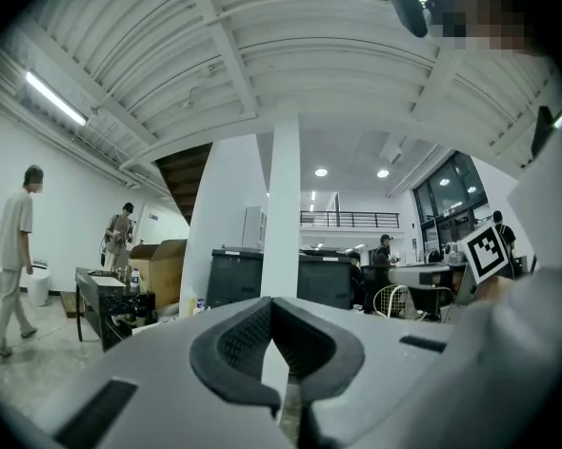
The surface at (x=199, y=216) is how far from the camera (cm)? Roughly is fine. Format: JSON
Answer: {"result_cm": 133}
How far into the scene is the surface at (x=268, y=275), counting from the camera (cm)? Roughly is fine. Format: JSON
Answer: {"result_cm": 84}
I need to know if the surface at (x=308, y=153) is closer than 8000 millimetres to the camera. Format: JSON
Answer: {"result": true}
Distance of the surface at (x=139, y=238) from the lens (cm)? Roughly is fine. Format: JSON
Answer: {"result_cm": 267}
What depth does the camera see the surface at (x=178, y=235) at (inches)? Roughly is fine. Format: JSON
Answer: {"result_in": 161}
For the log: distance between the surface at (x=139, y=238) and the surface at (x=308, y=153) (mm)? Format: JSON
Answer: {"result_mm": 5913}
